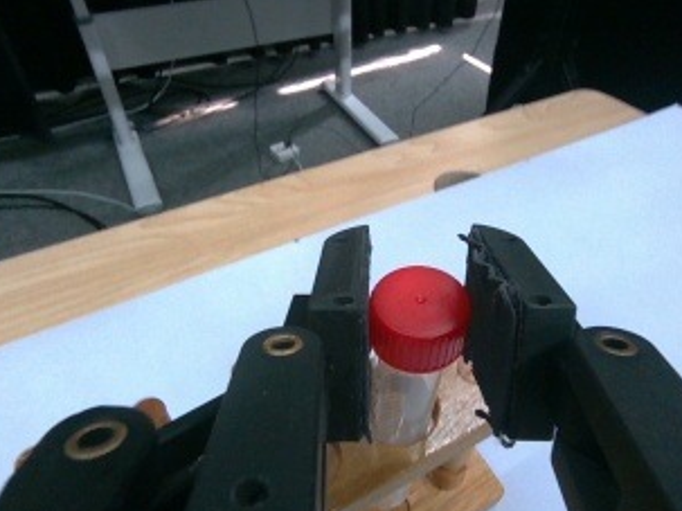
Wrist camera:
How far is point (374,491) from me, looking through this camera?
11.7 cm

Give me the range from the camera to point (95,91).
185.9 cm

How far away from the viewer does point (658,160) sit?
37.8 cm

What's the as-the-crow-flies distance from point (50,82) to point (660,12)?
188.0 cm

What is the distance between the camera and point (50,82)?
177.6 cm

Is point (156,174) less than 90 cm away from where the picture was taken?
no

